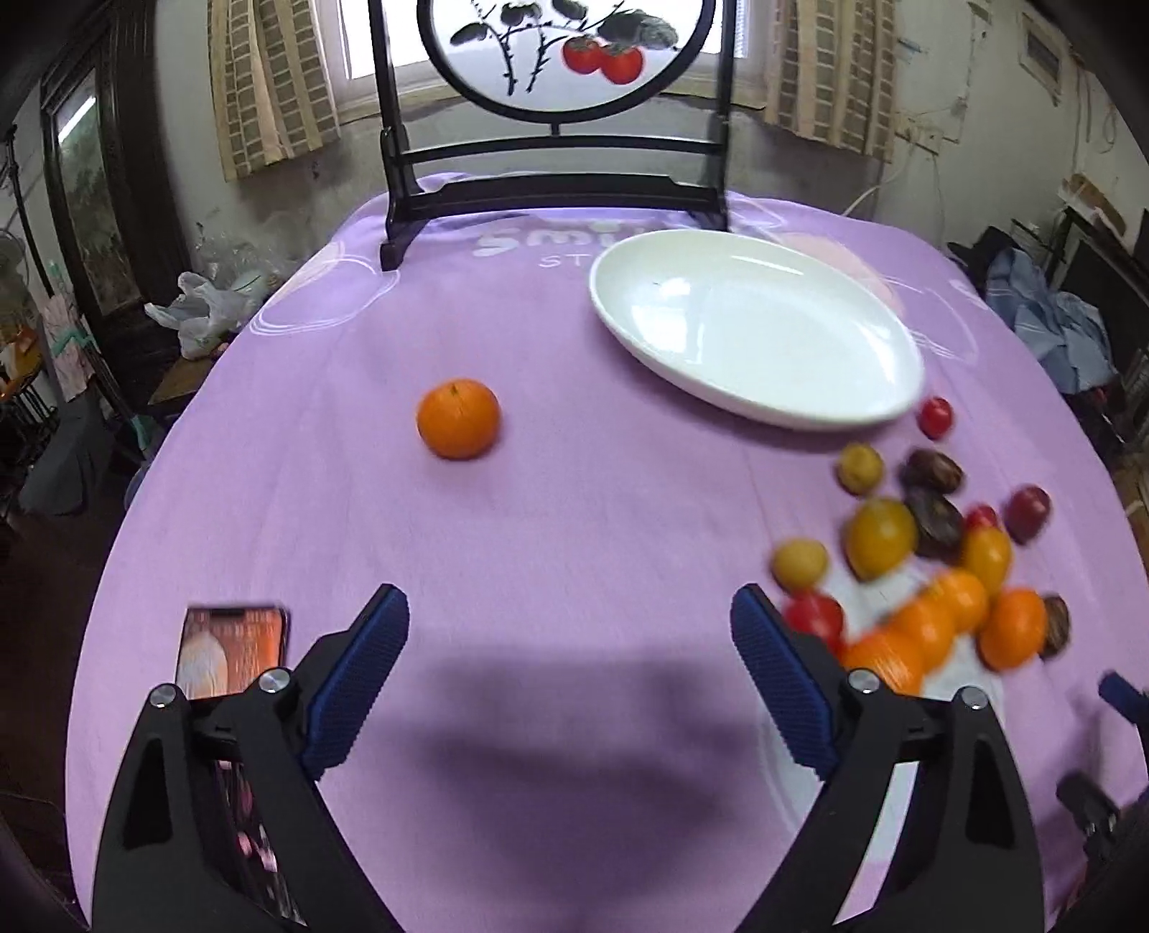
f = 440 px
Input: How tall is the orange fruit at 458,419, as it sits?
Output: I'd say 1.1 inches.
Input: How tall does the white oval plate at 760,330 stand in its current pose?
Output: Its top is 1.4 inches up.
